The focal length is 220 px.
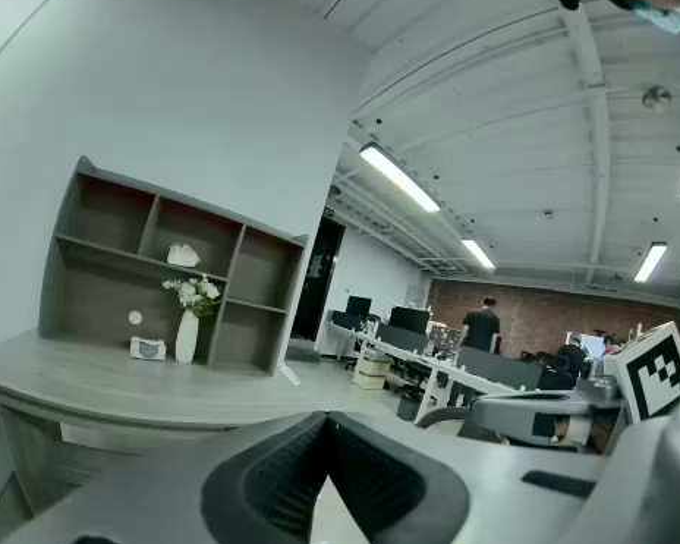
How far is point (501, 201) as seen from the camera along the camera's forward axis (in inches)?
99.33

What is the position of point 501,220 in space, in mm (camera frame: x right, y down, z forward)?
(2371, -816, 2910)

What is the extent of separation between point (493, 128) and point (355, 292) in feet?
11.175

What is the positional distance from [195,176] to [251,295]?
0.515 metres

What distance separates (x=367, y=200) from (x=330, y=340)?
2629 millimetres

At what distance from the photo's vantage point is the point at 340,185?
9.753 ft

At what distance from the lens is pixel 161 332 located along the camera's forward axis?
660 mm

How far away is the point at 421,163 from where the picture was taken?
95.32 inches

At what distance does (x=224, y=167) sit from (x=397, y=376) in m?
4.332

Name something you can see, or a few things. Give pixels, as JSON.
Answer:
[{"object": "desk", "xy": [119, 370]}]

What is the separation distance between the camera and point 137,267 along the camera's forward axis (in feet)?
2.009

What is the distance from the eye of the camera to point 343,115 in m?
1.141

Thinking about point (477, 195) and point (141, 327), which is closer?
point (141, 327)

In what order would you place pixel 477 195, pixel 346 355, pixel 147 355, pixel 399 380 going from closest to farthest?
pixel 147 355, pixel 477 195, pixel 399 380, pixel 346 355

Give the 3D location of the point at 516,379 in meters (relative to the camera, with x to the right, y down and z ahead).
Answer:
(1.585, 0.881, 1.534)

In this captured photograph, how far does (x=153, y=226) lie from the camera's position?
0.600 m

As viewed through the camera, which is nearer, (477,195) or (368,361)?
(477,195)

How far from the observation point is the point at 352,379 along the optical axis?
318.9 centimetres
